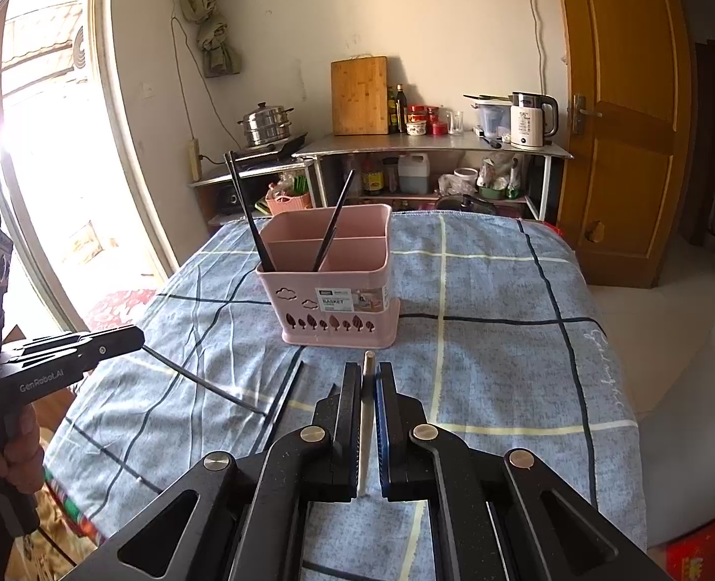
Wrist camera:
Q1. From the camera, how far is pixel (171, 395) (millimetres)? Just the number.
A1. 335

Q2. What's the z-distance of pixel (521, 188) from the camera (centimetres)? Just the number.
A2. 140.2

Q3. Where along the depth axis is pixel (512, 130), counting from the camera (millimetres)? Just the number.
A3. 1024

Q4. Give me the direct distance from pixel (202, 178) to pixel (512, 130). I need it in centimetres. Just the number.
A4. 154.9

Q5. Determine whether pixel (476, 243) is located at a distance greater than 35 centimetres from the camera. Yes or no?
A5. Yes.

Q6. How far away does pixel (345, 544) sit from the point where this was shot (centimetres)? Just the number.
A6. 19.0

